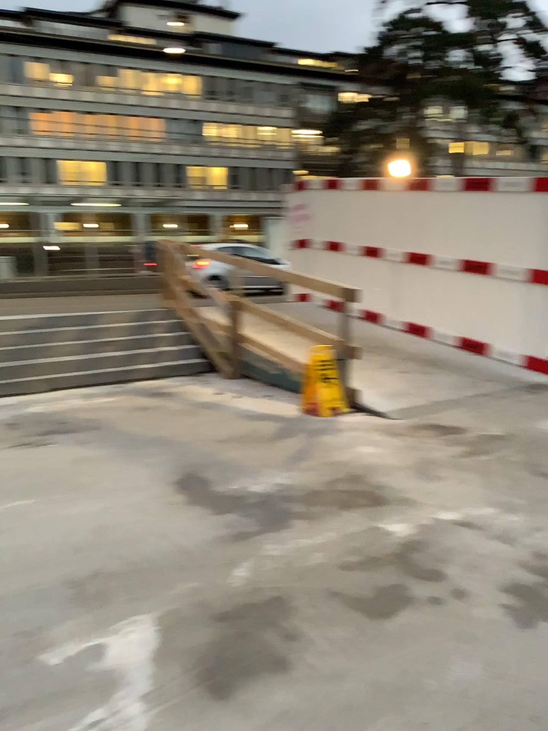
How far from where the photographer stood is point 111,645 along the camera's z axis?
90.5 inches

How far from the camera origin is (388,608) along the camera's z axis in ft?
8.13

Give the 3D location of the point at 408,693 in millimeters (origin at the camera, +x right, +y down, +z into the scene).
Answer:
(449, 1116, 2012)

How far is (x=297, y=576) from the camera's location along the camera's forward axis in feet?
8.98

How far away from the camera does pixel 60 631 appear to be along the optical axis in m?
2.39

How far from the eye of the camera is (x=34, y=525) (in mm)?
3285

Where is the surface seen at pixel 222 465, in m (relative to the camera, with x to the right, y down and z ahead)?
(-0.34, 0.74, 4.13)

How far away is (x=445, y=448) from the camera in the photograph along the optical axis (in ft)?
14.5

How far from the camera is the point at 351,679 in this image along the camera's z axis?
2.08 meters

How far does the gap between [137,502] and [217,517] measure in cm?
52

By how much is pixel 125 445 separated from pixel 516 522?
274cm

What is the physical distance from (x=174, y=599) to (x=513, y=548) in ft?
5.45

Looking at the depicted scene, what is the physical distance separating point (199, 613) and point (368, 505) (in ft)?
4.30

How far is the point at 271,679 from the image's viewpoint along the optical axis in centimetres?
210

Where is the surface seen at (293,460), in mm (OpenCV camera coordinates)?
(148, 712, 4223)

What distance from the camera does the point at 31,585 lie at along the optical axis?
2711 millimetres

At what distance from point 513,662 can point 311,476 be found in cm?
189
